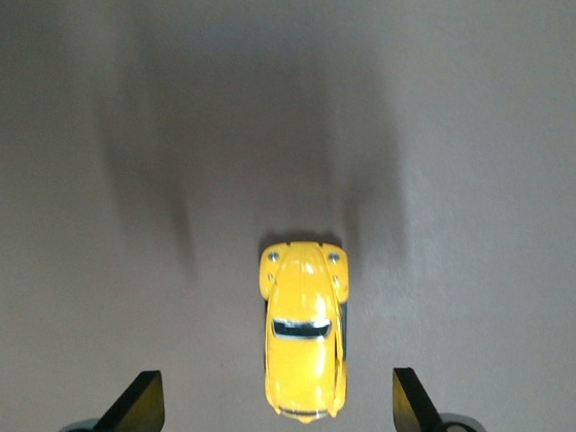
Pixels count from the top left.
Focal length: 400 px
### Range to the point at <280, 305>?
Looks like 19.0 centimeters.

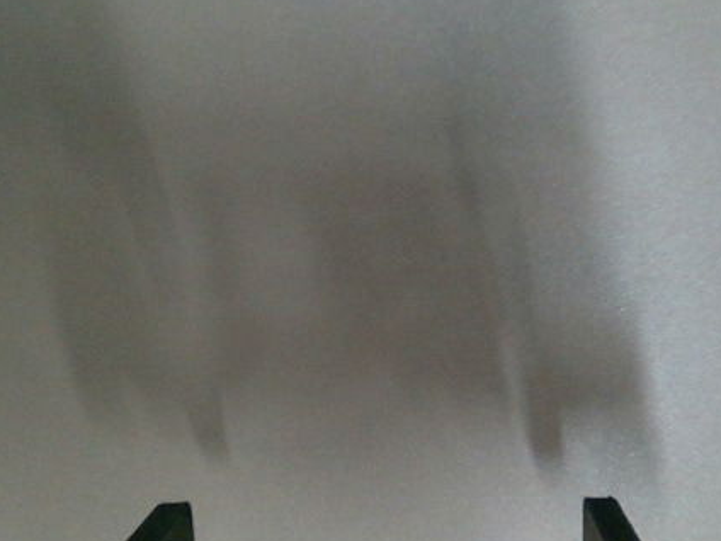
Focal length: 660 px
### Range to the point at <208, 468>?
Looks like 19.2 centimeters.

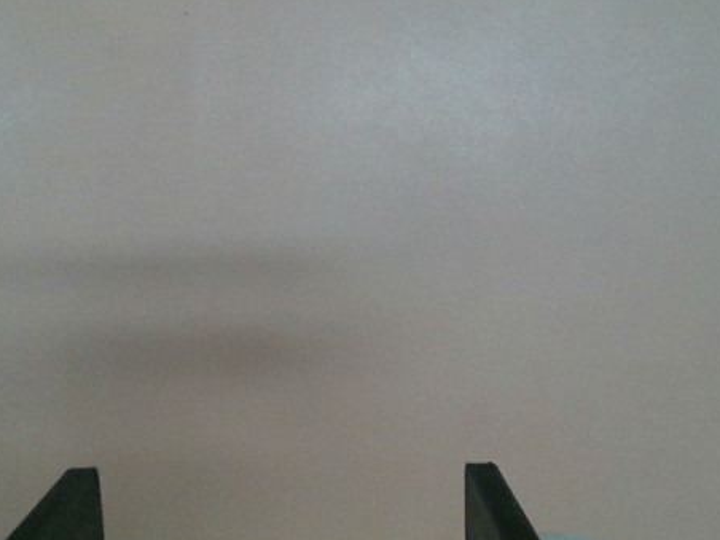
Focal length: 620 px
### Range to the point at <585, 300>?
Looks like 62.9 centimeters.

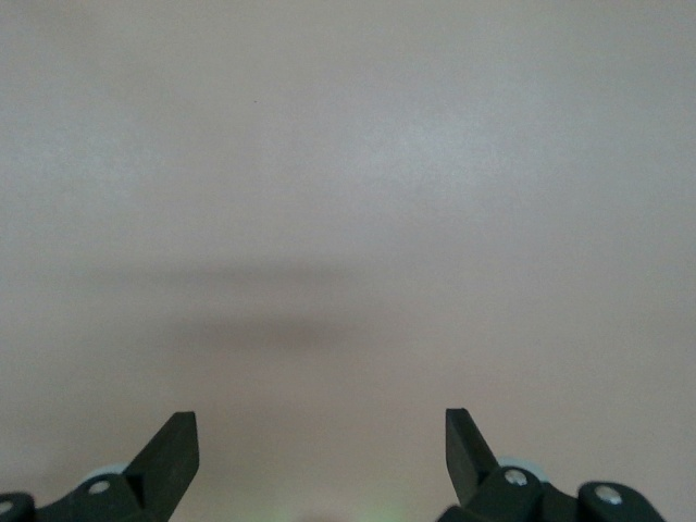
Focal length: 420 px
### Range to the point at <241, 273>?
Looks like 62.3 centimeters.

